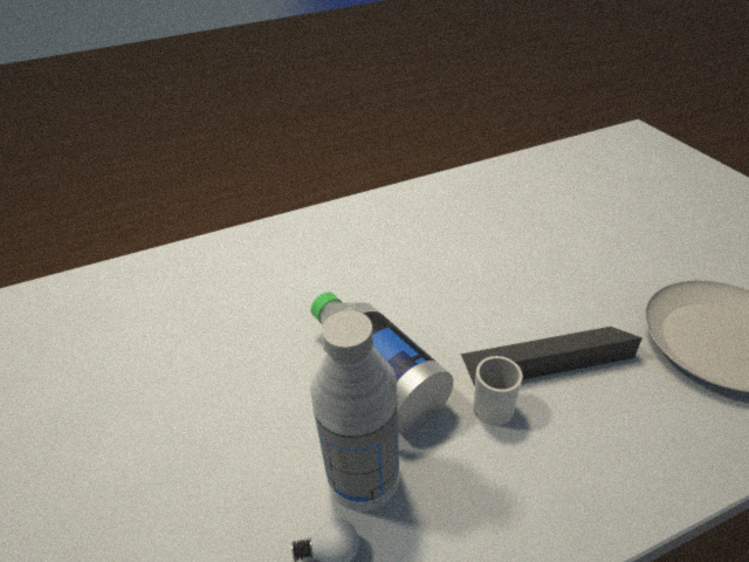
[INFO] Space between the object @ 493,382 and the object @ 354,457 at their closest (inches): 3.2 inches
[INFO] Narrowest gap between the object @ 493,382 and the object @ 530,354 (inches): 0.2 inches
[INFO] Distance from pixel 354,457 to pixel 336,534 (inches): 2.3 inches
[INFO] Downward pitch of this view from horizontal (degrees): 41 degrees
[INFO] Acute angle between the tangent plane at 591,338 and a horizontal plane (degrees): 33 degrees
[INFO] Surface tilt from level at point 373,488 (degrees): 90 degrees
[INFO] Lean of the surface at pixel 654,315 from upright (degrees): 56 degrees
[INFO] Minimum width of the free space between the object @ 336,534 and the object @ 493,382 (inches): 5.6 inches
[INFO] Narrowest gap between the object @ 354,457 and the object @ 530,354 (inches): 4.0 inches
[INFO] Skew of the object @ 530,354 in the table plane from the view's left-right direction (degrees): 11 degrees
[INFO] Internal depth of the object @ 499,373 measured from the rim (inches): 1.8 inches
